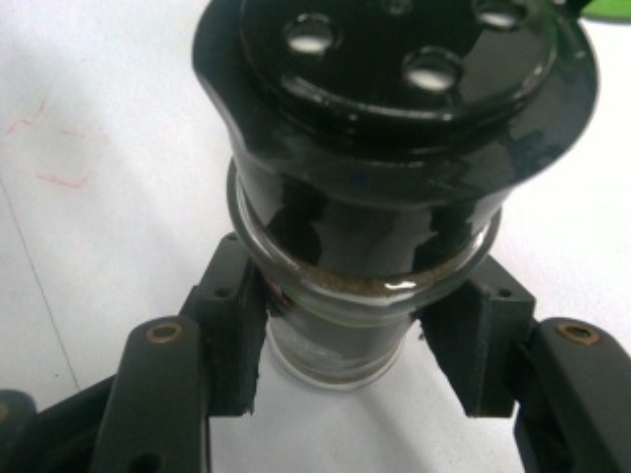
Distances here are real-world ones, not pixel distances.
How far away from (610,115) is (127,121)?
0.655 feet

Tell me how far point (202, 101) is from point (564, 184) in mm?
147

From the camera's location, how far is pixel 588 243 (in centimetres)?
15.1

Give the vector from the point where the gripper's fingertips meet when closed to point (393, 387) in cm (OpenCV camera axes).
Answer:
(1.7, 3.8, 1.4)

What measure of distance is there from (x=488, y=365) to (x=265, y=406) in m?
0.070

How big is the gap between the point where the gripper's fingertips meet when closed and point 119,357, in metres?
0.074

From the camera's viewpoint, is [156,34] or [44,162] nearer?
[44,162]

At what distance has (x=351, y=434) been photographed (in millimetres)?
120

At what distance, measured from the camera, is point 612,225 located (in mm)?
154

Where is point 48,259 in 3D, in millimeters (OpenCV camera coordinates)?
(-91, 8, 143)

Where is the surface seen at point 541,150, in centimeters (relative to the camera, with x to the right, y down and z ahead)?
(1.9, -0.7, 3.5)

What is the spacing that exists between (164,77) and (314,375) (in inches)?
5.72

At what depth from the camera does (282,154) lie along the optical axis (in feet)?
0.118

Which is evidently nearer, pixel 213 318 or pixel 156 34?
pixel 213 318

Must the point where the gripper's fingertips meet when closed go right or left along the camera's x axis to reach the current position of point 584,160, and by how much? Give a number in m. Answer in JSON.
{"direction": "right", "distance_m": 0.099}

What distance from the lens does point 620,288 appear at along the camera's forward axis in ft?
0.469

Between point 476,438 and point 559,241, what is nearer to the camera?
point 476,438

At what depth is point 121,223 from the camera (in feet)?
0.492

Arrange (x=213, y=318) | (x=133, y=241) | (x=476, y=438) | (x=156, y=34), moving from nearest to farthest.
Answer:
(x=213, y=318), (x=476, y=438), (x=133, y=241), (x=156, y=34)

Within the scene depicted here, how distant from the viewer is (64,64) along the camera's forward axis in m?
0.188

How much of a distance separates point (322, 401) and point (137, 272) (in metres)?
0.073

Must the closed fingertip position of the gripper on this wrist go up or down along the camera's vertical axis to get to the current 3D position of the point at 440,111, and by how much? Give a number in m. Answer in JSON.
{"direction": "up", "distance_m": 0.016}

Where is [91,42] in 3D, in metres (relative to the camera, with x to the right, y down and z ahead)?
(-0.104, -0.090, 0.195)

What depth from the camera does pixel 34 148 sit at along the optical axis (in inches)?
6.48

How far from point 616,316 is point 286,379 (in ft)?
0.349

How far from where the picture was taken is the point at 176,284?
140 mm

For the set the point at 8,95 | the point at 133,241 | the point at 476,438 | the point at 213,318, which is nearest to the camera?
the point at 213,318
